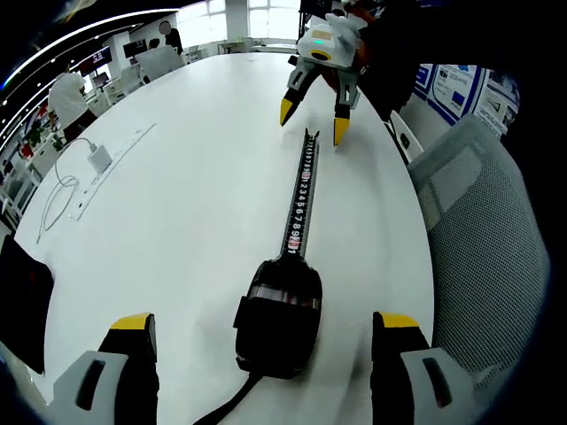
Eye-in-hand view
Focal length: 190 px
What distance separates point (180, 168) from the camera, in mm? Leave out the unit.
261
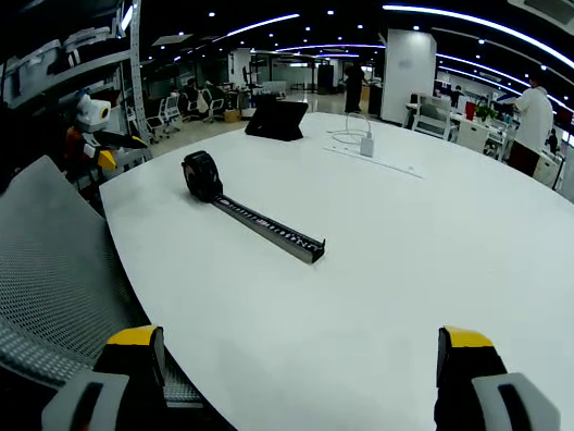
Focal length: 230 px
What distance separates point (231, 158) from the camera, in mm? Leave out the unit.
607
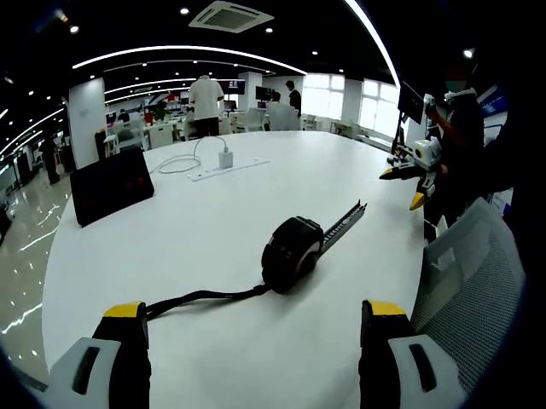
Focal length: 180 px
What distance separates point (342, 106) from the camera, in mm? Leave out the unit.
4615
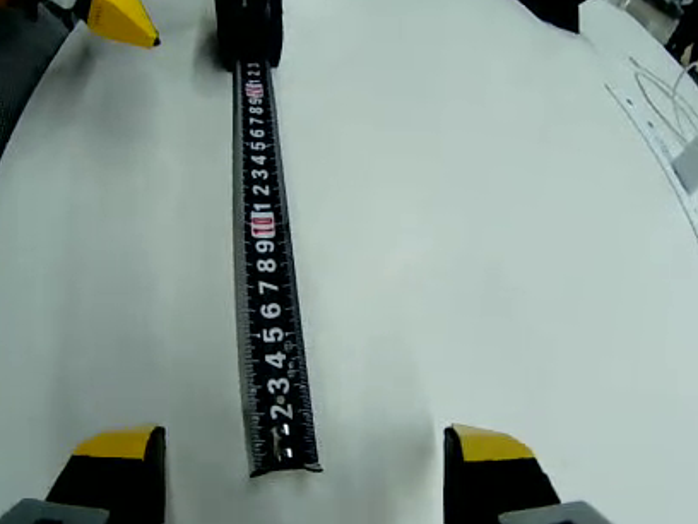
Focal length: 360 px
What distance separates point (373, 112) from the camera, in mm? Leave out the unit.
211
